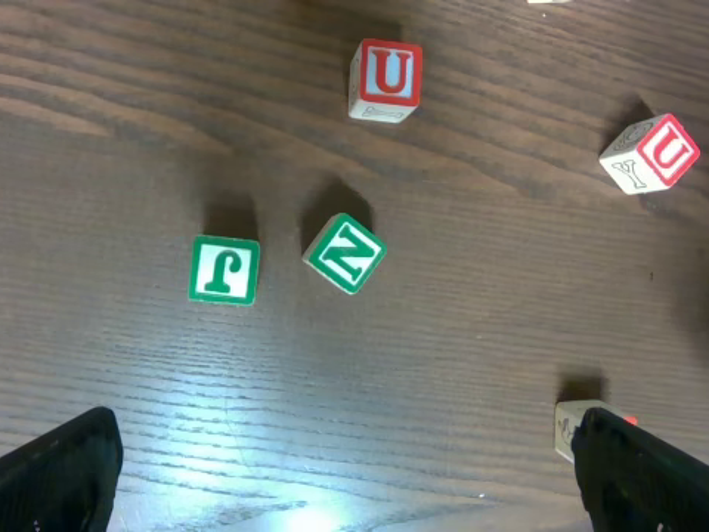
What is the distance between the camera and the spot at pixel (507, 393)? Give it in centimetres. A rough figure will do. I'd say 28 centimetres.
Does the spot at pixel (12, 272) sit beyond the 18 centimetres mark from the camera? Yes.
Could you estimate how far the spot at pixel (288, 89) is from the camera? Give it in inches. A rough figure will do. Looks like 10 inches.
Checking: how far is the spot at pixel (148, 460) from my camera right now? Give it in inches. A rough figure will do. It's about 10 inches away.
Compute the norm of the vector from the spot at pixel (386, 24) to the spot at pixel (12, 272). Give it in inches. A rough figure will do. approx 9 inches
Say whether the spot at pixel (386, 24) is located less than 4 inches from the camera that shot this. No.
